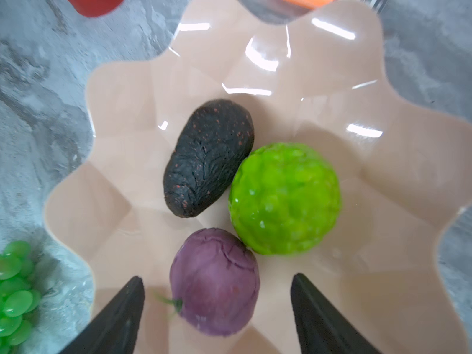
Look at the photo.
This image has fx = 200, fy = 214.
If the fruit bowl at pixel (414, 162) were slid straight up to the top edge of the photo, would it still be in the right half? yes
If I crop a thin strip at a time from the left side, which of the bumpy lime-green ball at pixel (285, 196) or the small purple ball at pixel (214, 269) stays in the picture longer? the bumpy lime-green ball
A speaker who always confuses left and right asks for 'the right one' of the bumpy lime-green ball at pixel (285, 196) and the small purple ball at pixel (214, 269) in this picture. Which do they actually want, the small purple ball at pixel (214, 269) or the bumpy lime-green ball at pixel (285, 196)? the small purple ball
